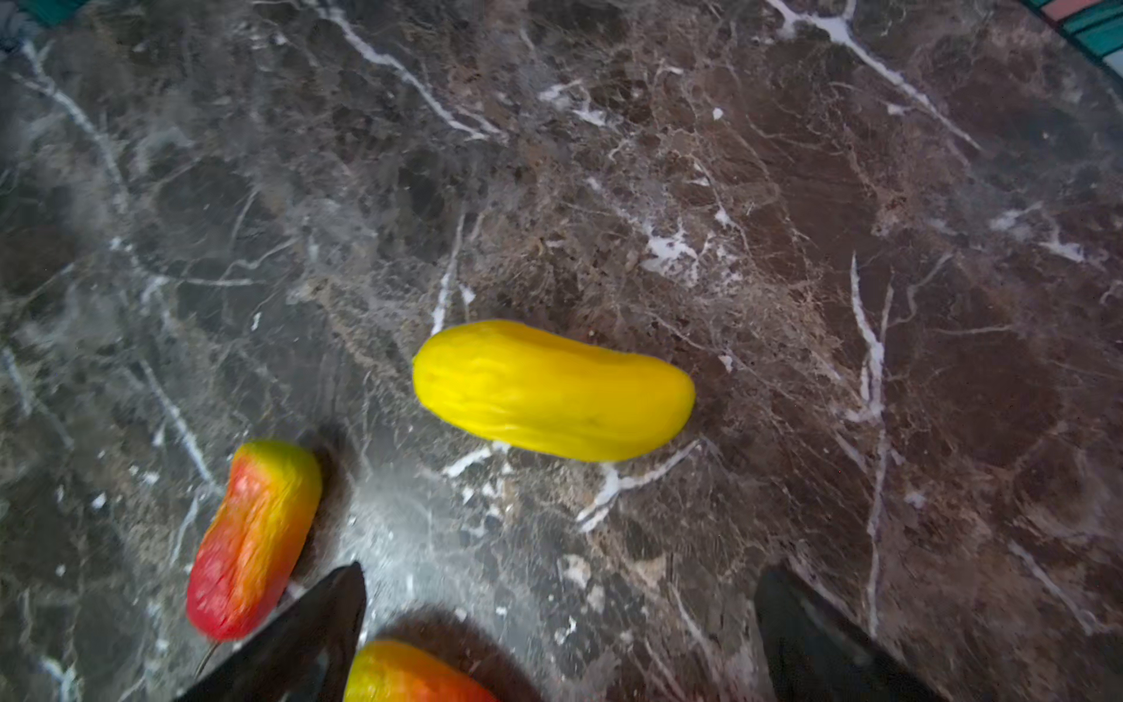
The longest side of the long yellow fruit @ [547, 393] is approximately 116 mm.
